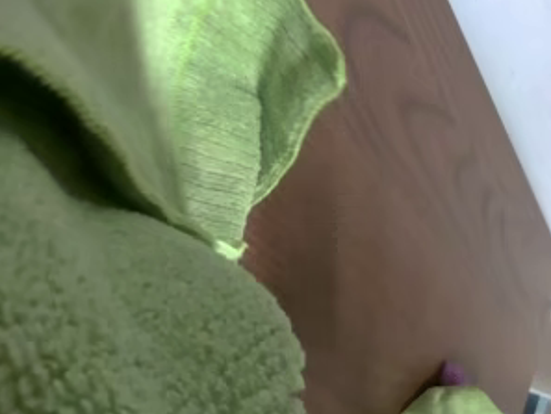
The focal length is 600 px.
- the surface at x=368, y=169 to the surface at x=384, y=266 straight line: 95 millimeters
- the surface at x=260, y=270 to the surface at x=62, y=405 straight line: 295 millimeters
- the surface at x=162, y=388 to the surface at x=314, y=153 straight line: 319 millimeters
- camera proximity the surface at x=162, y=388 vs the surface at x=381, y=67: the surface at x=162, y=388
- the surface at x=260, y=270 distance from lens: 365 millimeters
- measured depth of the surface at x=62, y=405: 71 millimeters
